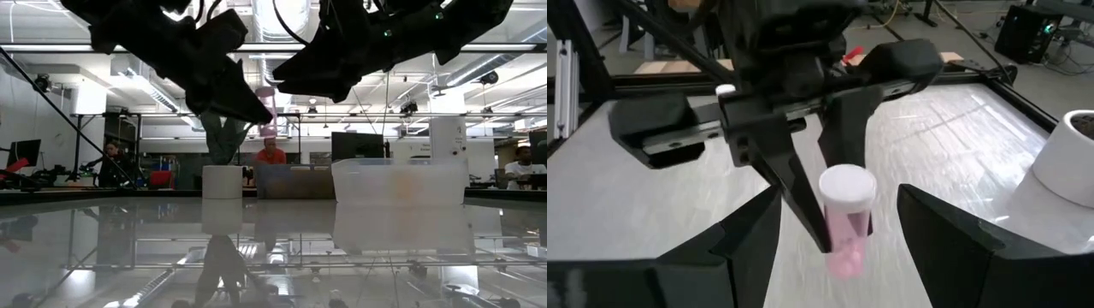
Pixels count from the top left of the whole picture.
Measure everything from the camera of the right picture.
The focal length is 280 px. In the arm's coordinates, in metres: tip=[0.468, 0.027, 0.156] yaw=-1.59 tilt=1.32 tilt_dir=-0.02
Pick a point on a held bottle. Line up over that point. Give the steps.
Held bottle: at (846, 217)
Where the gripper would land: (844, 210)
Gap right in the picture ≈ 0.002 m
Gap up in the picture ≈ 0.006 m, after correcting for the viewing angle (in raw pixels, the point is below the landing spot)
Picture right, in the arm's axes = (cos(yaw), sin(yaw)) = (cos(-1.59), sin(-1.59)) = (-0.019, -1.000)
Picture up, in the arm's axes = (-sin(yaw), cos(yaw)) = (1.000, -0.019)
Move = gap right × picture right + gap up × picture up = 0.002 × (-0.019, -1.000) + 0.006 × (1.000, -0.019) = (0.006, -0.002) m
New position = tip + move = (0.468, 0.027) + (0.006, -0.002) = (0.474, 0.025) m
Distance to move = √(0.006² + (-0.002)²) = 0.006 m
Already lined up (within 0.02 m)? 0.006 < 0.02, so yes
